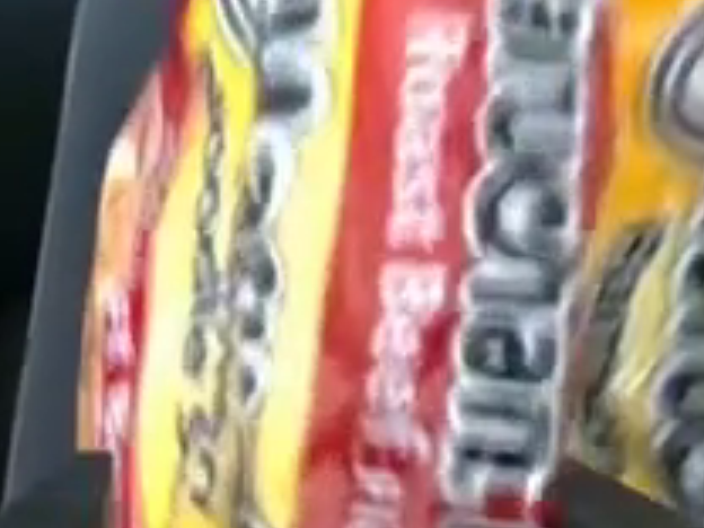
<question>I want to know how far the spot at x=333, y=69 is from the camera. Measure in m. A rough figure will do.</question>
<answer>It's about 0.09 meters away.</answer>
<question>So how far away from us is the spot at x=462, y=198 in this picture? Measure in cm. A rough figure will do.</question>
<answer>Approximately 9 centimeters.</answer>
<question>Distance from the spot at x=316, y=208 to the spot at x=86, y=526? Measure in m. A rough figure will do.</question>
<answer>Roughly 0.03 meters.</answer>
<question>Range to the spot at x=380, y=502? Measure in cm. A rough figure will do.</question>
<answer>Somewhere near 9 centimeters.</answer>
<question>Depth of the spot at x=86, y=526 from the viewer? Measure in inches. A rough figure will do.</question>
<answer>About 3 inches from the camera.</answer>
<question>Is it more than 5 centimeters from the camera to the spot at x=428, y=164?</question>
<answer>Yes</answer>
